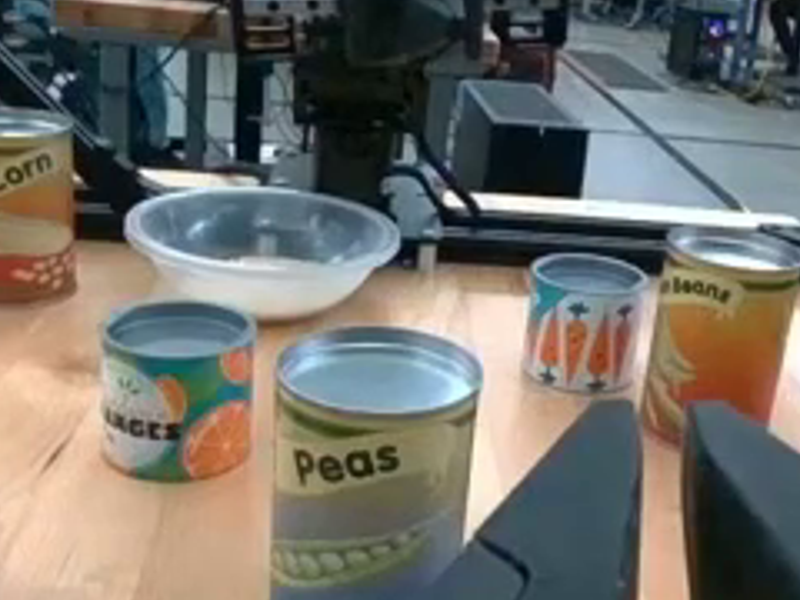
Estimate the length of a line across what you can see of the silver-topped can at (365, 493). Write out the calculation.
Actual span: about 6.0 cm
Opposite edges: (276, 490), (466, 498)
Apparent span = sqrt((466 - 276)^2 + (498 - 490)^2) = 190 px
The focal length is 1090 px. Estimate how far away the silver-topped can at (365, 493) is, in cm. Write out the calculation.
Distance = focal length * actual span / apparent span = 1090 * 6.0 / 190 = 34.4 cm
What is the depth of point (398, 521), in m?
0.338
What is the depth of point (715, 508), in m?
0.093
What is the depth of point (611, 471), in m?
0.087
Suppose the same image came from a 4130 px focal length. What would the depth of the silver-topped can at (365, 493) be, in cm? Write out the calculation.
Distance = focal length * actual span / apparent span = 4130 * 6.0 / 190 = 130.4 cm
